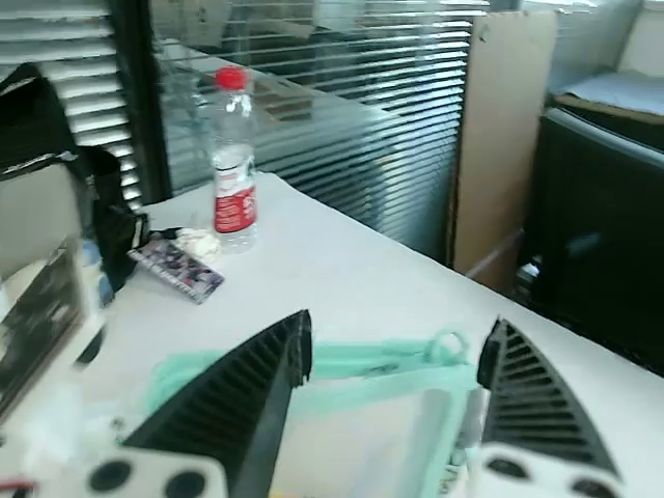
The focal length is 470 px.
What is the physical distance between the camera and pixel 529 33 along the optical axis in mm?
1130

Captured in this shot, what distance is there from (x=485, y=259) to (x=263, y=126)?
0.802m

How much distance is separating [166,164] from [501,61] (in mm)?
793

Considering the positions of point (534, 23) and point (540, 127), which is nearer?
point (534, 23)

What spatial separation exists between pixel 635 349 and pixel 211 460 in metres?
0.683

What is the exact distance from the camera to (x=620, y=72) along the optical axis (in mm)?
1637

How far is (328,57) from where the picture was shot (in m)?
0.879

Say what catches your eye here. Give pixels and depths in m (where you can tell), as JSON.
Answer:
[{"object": "small flat packet", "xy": [174, 268], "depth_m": 0.529}, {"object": "mint zipper", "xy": [384, 358]}, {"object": "bottle", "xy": [233, 176], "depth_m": 0.543}]

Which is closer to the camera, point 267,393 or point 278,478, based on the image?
point 267,393

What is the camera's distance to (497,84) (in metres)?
1.096

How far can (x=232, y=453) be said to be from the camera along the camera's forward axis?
0.272ft

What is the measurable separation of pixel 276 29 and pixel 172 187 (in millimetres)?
316

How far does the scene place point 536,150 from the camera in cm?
137.0

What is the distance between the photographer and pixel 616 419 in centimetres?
41.4

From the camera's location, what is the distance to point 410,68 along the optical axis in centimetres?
103.9

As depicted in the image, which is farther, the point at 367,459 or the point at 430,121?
the point at 430,121

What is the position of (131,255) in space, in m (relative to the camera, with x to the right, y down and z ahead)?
(-0.233, 0.007, 0.516)

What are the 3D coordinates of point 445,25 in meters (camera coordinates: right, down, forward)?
(0.229, -0.504, 1.057)
